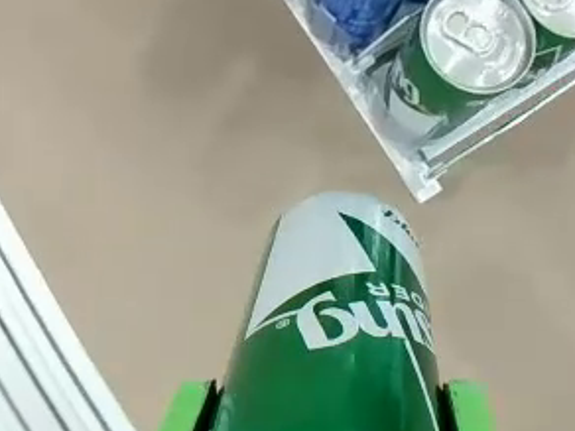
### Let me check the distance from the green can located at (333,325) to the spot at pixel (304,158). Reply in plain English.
The spot at pixel (304,158) lies at a distance from the green can located at (333,325) of about 29.9 cm.

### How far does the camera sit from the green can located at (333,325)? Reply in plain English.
The range from the camera to the green can located at (333,325) is 13.4 cm.

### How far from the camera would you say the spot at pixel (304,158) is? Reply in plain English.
The spot at pixel (304,158) lies at roughly 42.8 cm from the camera.

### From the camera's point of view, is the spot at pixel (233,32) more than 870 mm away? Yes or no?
No.

